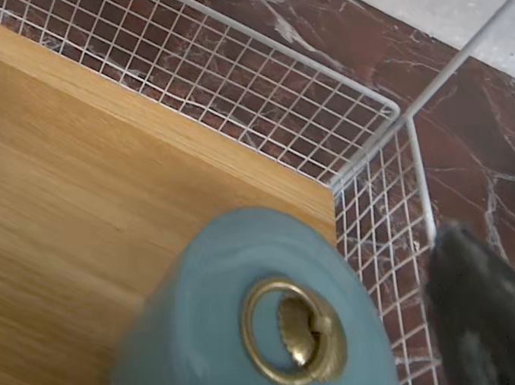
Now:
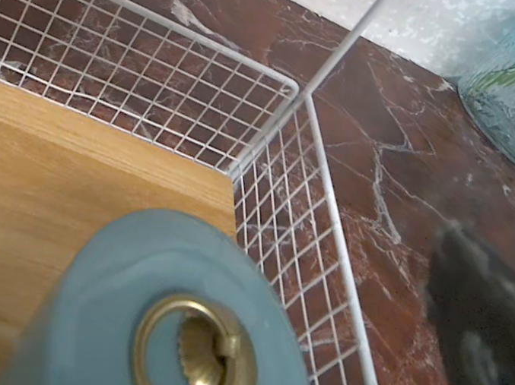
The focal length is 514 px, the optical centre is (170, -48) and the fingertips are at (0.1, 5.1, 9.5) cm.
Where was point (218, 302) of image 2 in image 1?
[313, 289]
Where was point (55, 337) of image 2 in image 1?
[175, 305]
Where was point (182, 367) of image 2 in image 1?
[281, 336]
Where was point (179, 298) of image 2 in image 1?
[278, 280]
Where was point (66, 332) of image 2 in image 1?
[184, 301]
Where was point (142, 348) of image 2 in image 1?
[249, 317]
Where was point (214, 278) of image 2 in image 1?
[310, 270]
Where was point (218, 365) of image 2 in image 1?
[312, 338]
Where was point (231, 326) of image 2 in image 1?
[324, 309]
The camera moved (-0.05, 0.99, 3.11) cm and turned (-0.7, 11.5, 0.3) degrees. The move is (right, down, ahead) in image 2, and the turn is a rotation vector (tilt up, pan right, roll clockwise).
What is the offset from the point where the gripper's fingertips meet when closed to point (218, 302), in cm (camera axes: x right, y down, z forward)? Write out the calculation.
Match in image 1: (313, 289)
Lens distortion: small, but non-square pixels can throw off triangulation
Depth ≈ 13.4 cm
Right of the camera ≈ 1.2 cm
Down from the camera ≈ 8.5 cm
Offset = (right, down, depth) - fingertips = (1.2, 8.5, 13.4) - (0.1, 5.1, 9.5) = (1.1, 3.4, 3.9) cm
If I closed now, would that point be between the fingertips? no
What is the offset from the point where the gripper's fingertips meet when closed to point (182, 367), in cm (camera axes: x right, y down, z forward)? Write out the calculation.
Match in image 1: (281, 336)
Lens distortion: small, but non-square pixels can throw off triangulation
Depth ≈ 11.9 cm
Right of the camera ≈ 0.3 cm
Down from the camera ≈ 9.0 cm
Offset = (right, down, depth) - fingertips = (0.3, 9.0, 11.9) - (0.1, 5.1, 9.5) = (0.2, 3.9, 2.4) cm
If I closed now, would that point be between the fingertips? no
